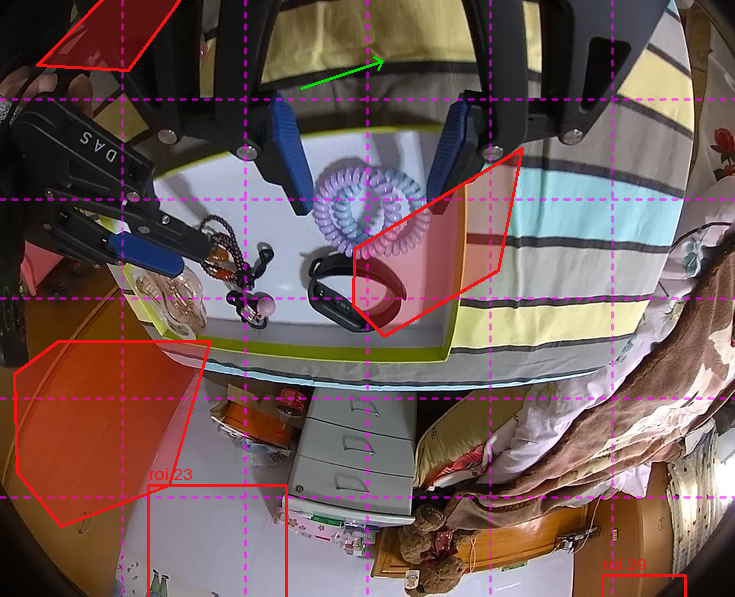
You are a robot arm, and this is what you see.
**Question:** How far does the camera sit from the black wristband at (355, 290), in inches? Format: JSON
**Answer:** {"answer_in": 7.9}

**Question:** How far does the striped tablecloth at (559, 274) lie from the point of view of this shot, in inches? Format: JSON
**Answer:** {"answer_in": 6.8}

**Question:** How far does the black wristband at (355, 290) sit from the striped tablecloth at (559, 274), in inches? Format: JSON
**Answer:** {"answer_in": 5.9}

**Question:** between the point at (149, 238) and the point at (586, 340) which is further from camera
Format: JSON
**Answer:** {"answer": "point at (586, 340)"}

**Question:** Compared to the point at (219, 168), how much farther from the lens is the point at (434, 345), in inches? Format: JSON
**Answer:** {"answer_in": 1.7}

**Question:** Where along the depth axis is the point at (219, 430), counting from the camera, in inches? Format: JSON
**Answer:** {"answer_in": 40.9}

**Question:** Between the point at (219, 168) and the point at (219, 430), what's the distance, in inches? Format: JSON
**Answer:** {"answer_in": 52.0}

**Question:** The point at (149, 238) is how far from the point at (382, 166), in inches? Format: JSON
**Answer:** {"answer_in": 5.2}

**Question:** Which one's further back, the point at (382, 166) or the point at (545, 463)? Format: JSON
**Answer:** {"answer": "point at (545, 463)"}

